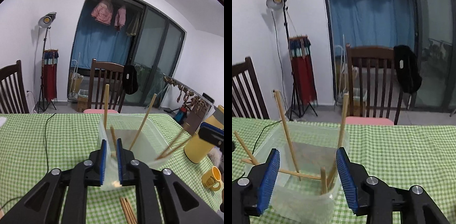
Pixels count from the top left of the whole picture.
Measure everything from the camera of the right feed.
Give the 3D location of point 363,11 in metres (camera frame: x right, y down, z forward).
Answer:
(0.458, -1.802, 2.440)

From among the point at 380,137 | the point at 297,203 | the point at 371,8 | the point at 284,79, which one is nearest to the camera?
the point at 297,203

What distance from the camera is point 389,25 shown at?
253.8cm

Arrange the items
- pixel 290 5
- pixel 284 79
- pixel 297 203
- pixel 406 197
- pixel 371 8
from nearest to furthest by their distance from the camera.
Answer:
pixel 406 197, pixel 297 203, pixel 290 5, pixel 284 79, pixel 371 8

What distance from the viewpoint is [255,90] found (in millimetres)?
941

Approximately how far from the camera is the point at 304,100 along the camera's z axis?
172.4 cm

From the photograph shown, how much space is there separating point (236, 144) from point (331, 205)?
1.477 feet

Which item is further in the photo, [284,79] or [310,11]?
[284,79]

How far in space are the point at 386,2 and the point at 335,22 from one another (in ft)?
3.50

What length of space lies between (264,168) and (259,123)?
0.58 metres

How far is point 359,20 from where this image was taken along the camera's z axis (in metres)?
2.54

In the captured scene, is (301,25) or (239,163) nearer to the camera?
(239,163)

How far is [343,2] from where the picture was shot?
2.37 metres

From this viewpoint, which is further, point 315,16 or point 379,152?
point 315,16

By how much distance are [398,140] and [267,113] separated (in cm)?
92.4

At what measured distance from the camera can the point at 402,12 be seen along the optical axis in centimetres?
229.4

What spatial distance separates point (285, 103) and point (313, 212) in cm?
175.1

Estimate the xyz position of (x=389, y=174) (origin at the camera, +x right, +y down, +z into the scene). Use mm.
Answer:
(131, 166, 390)

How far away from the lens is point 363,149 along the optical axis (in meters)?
0.47

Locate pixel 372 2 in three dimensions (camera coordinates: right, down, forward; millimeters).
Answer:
(627, -1945, 2304)

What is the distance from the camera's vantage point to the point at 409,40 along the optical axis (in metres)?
2.54

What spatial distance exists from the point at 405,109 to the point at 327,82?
115.7 centimetres

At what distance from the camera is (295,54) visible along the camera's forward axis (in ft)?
4.75
